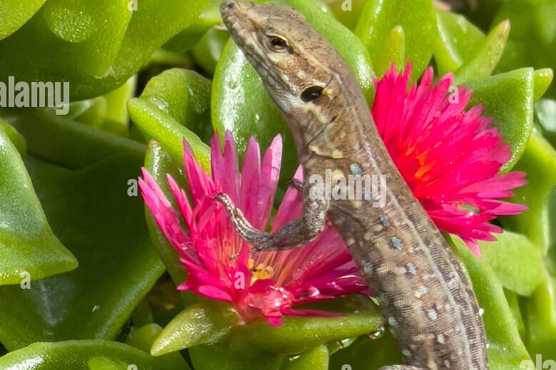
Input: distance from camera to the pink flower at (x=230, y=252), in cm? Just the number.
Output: 14.2
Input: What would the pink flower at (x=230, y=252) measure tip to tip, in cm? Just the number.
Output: 2.1
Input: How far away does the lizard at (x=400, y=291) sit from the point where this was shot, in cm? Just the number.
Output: 14.8
